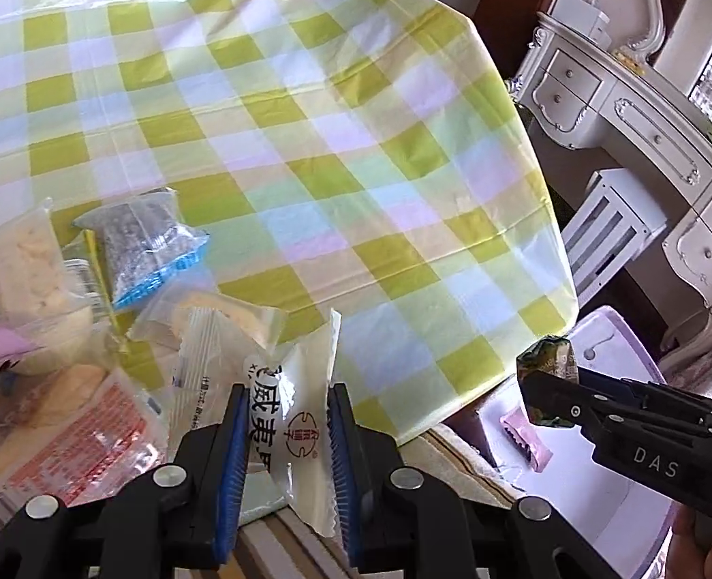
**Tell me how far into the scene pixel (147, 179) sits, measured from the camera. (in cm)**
Looks like 30.5 centimeters.

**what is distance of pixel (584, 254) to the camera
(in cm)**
Looks like 119.8 centimeters.

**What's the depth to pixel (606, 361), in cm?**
Roughly 48.7 centimeters from the viewpoint.

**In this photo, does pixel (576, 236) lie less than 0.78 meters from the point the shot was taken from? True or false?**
False

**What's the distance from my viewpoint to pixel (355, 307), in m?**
Looks like 0.294 meters.

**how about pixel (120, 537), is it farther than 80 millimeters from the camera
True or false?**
False

